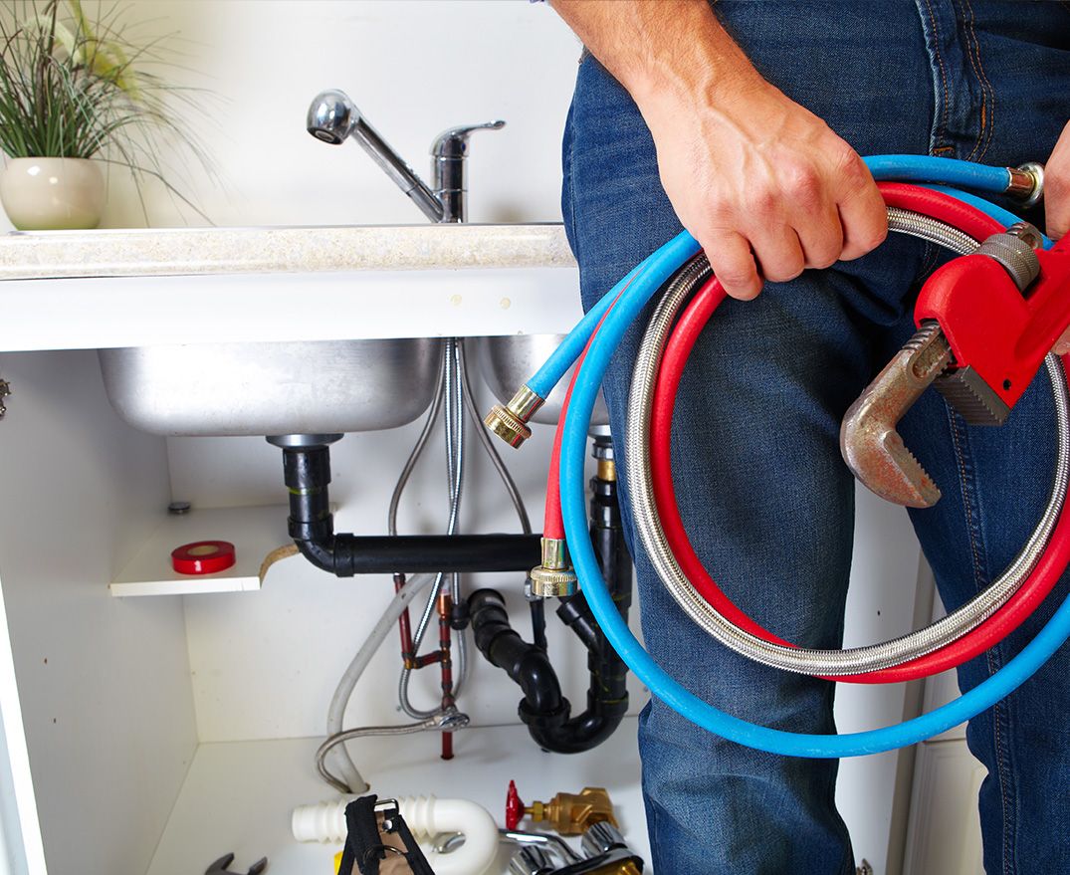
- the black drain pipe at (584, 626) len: 0.4 m
